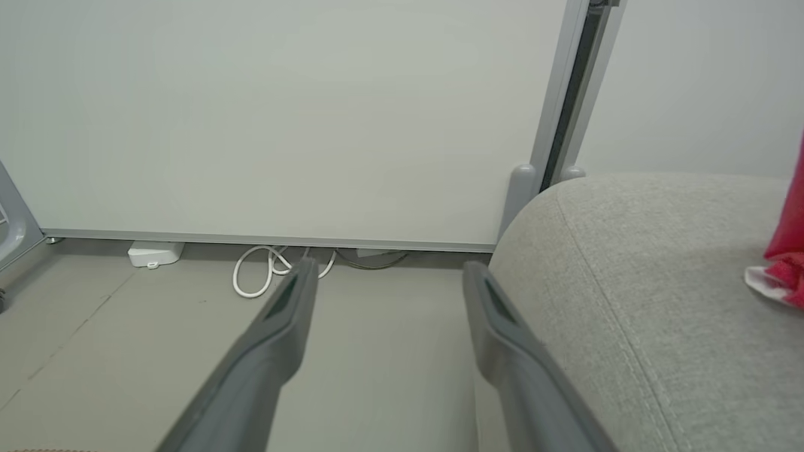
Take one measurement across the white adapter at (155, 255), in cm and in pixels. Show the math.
Physical span ≈ 10.1 cm
Opposite edges: (128, 254), (179, 256)
Span in pixels = sqrt((179 - 128)^2 + (256 - 254)^2) = 51 px
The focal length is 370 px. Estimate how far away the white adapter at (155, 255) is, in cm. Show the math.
Distance from the camera = focal length * physical span / span in pixels = 370 * 10.1 / 51 = 73.3 cm
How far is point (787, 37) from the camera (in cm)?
46.5
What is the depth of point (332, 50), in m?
0.519
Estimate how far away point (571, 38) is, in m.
0.498
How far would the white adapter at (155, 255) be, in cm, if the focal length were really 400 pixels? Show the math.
Distance from the camera = focal length * physical span / span in pixels = 400 * 10.1 / 51 = 79.2 cm
